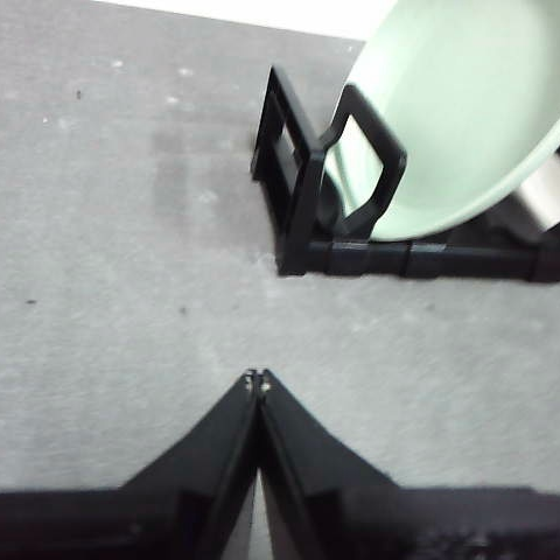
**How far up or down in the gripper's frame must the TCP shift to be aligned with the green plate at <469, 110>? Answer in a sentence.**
The gripper's vertical error to the green plate at <469, 110>, expressed in its own frame, is 56 millimeters up.

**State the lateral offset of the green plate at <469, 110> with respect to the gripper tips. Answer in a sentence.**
Measured left/right from the fingertips, the green plate at <469, 110> sits 125 millimeters right.

